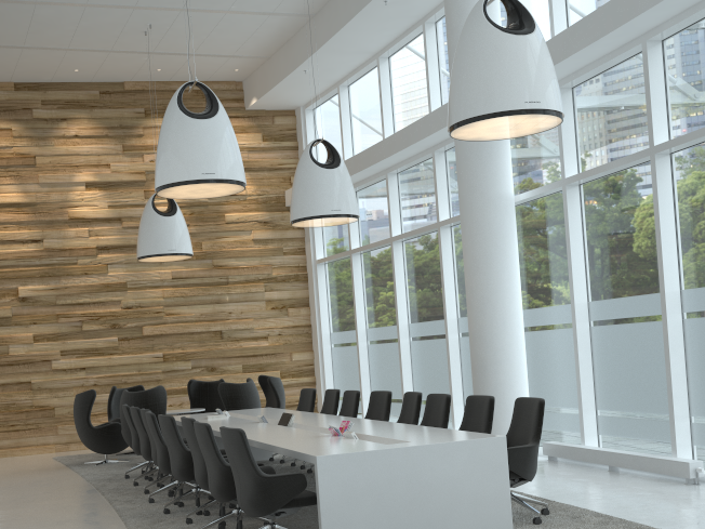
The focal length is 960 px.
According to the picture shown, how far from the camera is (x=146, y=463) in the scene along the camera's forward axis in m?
12.1

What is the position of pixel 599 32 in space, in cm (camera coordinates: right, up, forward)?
(238, 222, 978)

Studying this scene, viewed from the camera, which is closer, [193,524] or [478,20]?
[478,20]

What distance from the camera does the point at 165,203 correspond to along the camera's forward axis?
702 inches

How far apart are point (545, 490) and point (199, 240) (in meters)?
10.4

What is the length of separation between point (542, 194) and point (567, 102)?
109 centimetres

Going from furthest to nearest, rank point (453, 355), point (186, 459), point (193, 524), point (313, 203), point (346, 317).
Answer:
point (346, 317), point (453, 355), point (313, 203), point (186, 459), point (193, 524)

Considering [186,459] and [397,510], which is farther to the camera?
[186,459]

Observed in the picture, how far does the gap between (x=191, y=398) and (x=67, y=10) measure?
647 centimetres

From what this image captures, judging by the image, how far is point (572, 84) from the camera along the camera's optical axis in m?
11.1

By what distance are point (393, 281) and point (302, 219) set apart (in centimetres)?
429

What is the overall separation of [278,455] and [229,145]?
5931 millimetres

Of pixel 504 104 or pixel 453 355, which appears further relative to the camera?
pixel 453 355

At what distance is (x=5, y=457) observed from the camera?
1639 centimetres

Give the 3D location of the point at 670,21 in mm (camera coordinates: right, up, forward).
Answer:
(2916, 2219, 9364)

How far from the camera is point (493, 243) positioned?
456 inches

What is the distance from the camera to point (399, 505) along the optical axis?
6.83 m

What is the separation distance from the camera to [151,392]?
13219 mm

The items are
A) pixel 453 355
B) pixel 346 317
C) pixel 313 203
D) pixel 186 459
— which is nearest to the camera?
pixel 186 459

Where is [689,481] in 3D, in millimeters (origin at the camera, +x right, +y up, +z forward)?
(3099, -2010, 8964)

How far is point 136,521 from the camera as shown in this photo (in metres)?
8.62

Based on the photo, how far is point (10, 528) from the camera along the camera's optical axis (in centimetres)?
877

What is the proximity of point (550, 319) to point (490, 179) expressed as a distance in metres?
1.84
